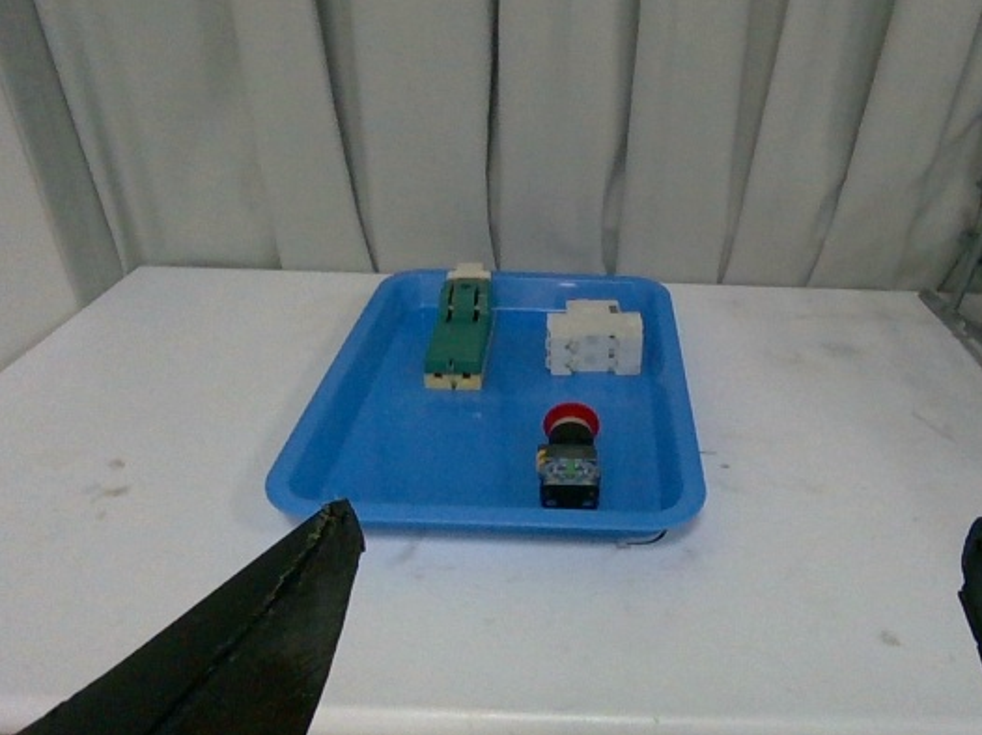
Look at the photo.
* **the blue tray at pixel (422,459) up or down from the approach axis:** down
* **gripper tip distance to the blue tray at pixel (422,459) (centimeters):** 43
